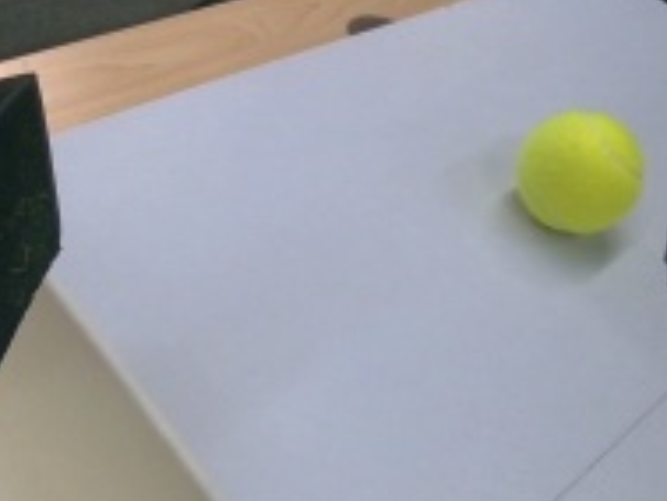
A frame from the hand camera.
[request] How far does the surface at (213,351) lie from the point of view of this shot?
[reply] 33.9 centimeters or so.
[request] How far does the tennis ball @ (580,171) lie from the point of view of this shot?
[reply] 39.2 centimeters or so.
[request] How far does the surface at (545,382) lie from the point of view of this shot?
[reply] 36.4 centimeters or so.
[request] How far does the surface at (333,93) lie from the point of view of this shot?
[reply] 48.2 centimeters or so.
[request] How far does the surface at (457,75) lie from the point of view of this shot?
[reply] 52.3 centimeters or so.
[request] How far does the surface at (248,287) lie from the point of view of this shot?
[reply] 36.6 centimeters or so.
